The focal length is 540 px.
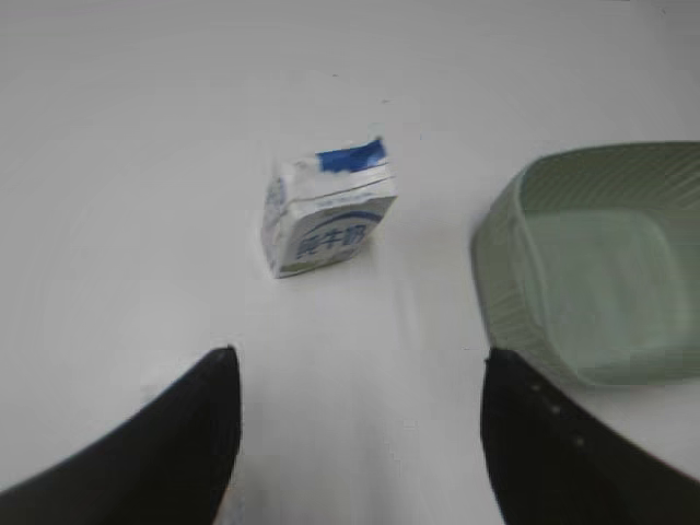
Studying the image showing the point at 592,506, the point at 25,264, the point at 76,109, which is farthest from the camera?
the point at 76,109

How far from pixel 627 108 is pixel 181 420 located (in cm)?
52.3

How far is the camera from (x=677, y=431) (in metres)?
0.402

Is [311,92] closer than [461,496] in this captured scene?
No

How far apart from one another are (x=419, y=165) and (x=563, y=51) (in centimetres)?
20.3

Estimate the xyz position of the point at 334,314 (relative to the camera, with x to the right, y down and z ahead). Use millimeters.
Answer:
(-11, 48, 370)

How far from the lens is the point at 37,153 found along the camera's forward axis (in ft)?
1.190

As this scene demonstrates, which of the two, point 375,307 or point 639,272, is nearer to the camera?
point 375,307

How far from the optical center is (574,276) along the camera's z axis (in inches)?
16.55

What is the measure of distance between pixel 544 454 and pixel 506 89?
1.441 feet

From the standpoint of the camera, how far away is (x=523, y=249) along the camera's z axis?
32.6 cm

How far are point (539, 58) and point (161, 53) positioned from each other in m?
0.330

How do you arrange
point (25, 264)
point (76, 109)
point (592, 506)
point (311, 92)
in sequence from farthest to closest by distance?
point (311, 92) > point (76, 109) > point (25, 264) > point (592, 506)

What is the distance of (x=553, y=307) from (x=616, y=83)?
242mm

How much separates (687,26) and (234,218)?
1.677 ft

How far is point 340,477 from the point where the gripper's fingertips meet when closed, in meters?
0.242

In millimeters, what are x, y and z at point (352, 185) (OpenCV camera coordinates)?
(1, -33, 297)

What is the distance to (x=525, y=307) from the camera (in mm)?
322

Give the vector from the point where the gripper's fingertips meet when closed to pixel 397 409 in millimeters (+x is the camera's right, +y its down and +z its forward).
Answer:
(29, 77, 236)

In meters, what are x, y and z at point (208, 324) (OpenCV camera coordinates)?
(-0.092, 0.052, 0.349)

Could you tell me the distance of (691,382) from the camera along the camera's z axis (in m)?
0.418

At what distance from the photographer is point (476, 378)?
37.6 cm

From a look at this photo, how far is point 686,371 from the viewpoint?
0.358 m

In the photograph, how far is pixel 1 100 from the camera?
0.370 m

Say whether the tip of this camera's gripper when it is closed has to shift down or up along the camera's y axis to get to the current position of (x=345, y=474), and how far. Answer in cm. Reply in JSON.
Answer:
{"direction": "down", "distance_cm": 11.1}

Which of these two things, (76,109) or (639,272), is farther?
(639,272)

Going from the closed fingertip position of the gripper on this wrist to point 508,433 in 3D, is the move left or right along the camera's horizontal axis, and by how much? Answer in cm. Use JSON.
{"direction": "right", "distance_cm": 2.8}
